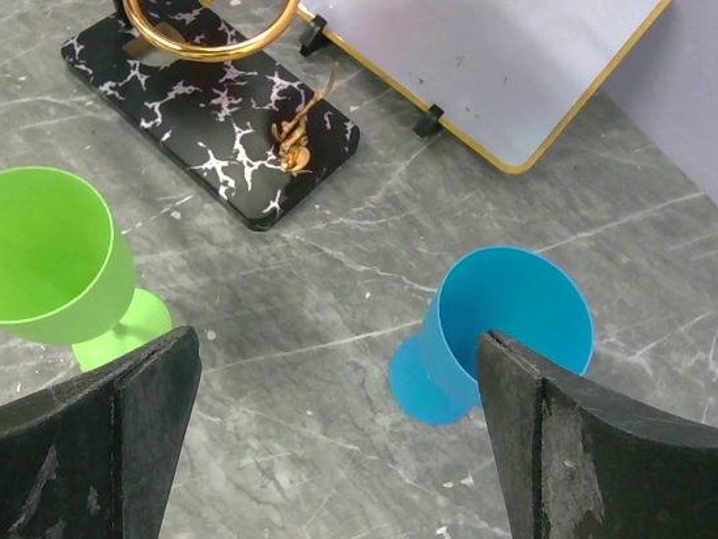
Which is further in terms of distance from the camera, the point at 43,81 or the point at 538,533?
the point at 43,81

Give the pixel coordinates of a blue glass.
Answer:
(512, 326)

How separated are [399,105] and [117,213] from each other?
0.28 metres

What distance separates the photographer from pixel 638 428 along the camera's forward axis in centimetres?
7.5

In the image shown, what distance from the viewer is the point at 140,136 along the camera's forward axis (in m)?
0.46

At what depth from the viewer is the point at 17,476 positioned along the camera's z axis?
65mm

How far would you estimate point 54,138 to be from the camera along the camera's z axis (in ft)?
1.48

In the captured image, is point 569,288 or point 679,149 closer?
point 569,288

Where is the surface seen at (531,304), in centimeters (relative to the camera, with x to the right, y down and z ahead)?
(10.3, 2.1, 30.5)

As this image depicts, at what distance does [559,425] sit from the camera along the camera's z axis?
9.5cm

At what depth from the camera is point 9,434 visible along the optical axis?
0.07m

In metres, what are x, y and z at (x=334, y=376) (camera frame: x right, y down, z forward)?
(-0.020, 0.084, 0.403)

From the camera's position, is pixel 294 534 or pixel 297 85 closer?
pixel 294 534

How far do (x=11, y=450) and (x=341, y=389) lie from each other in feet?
1.13

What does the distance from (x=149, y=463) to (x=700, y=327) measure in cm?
50.2

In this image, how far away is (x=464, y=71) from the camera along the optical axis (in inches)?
18.71

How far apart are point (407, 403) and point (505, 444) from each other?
0.925 ft

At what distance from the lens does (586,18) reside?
448 mm
